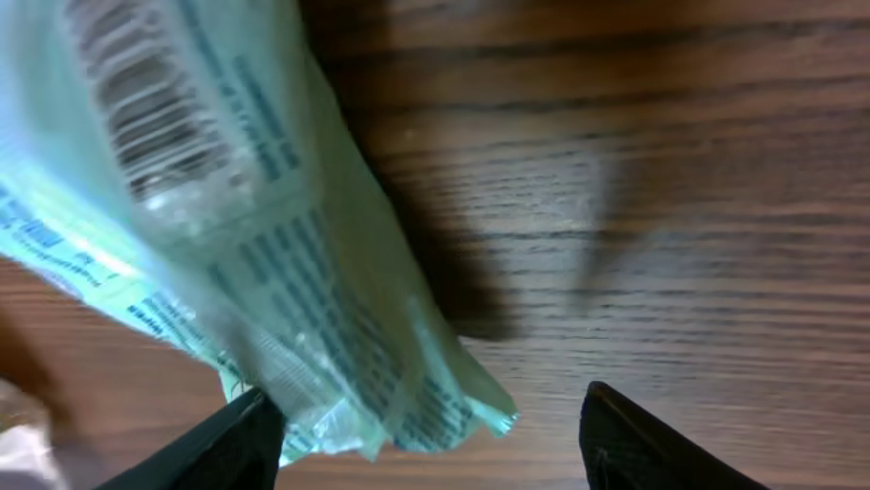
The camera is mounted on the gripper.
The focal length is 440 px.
Operator: How much up or down, in end-effector terms, separates the jaws' aim from the pale green packet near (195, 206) (m)?
Robot: 0.049 up
Operator: How far sideways must you move the gripper to be aligned with the pale green packet (m)?
Robot: 0.035 left
